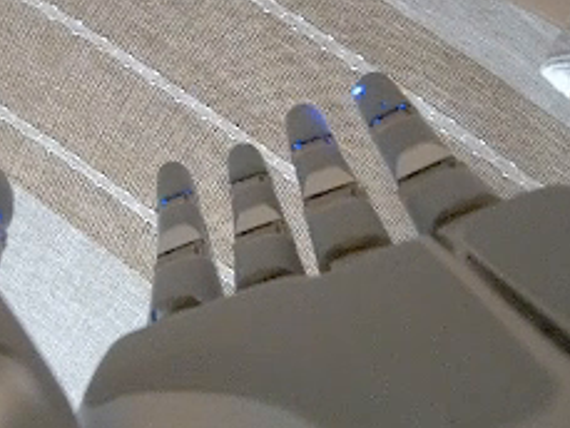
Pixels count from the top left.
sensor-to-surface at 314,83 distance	51 centimeters
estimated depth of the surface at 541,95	52 centimeters
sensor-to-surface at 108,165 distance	52 centimeters
